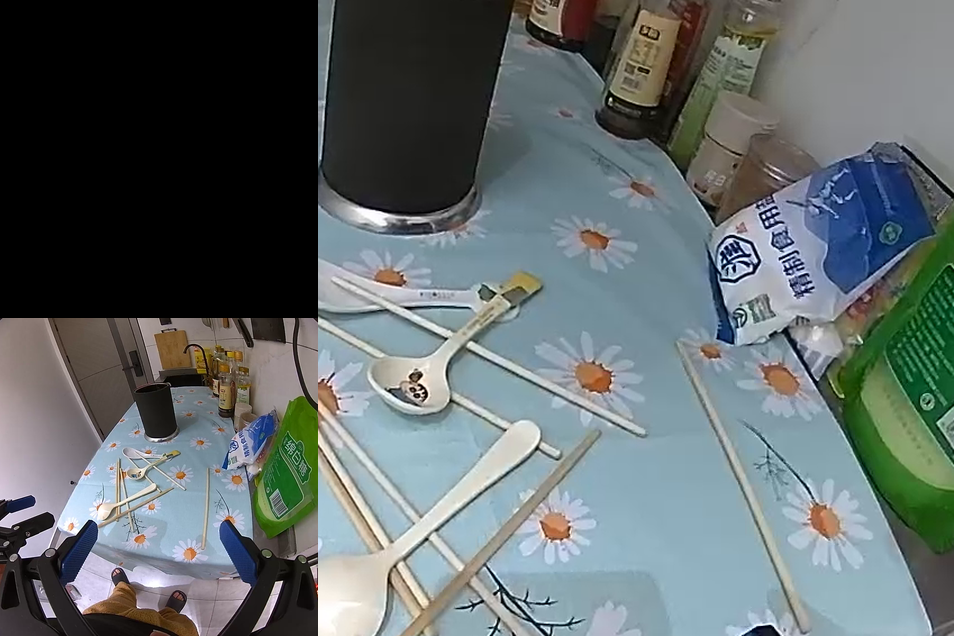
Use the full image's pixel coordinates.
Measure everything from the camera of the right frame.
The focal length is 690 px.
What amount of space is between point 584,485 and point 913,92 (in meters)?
0.364

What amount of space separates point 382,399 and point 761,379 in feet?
0.789

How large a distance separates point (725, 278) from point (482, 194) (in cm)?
18.3

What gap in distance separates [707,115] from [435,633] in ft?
1.563

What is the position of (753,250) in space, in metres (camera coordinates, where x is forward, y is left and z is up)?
(0.493, -0.085, 0.050)

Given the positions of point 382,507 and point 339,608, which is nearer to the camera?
point 339,608

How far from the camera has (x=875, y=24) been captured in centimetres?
48.4

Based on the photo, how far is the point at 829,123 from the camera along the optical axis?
0.541 metres

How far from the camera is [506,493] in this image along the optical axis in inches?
12.42

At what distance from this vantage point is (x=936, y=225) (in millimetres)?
412

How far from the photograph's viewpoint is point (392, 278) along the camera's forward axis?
1.302 feet

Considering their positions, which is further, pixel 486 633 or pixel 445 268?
pixel 445 268

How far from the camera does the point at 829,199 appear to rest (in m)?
0.471

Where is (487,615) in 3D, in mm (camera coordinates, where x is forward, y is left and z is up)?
(268, 60, -124)

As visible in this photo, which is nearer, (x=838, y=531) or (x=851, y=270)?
(x=838, y=531)

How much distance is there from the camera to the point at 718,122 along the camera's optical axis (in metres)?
0.548

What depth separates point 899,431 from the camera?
410 millimetres
